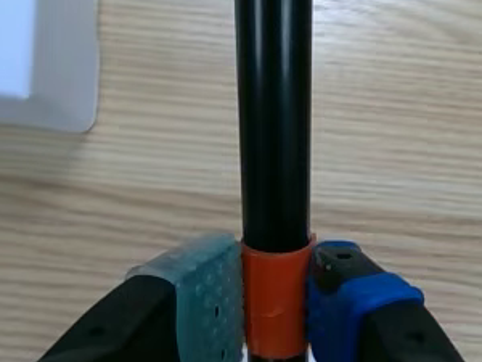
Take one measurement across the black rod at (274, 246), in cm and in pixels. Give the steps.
Actual size ~ 1.2 cm
Edges: (243, 246), (307, 246)
Apparent size = 307 - 243 = 64 px
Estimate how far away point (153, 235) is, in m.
0.267
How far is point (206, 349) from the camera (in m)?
0.107
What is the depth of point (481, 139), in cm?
28.3
